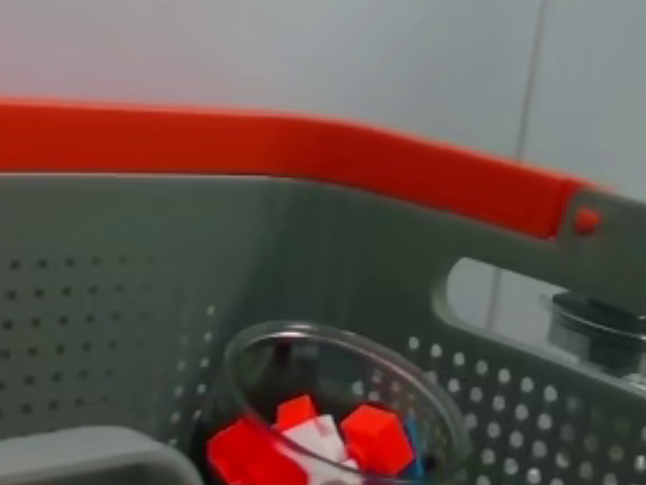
[request] Camera-wise, the surface at (371, 10) or the surface at (137, 17), which is closer? Return JSON.
[reply] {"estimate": "surface at (137, 17)"}
[request] Would you say the surface at (392, 224) or the surface at (296, 347) is farther from the camera? Return JSON.
[reply] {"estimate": "surface at (392, 224)"}
[request] is the surface at (76, 60) more distant from the lens than the surface at (567, 1)
Return JSON.
[reply] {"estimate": false}
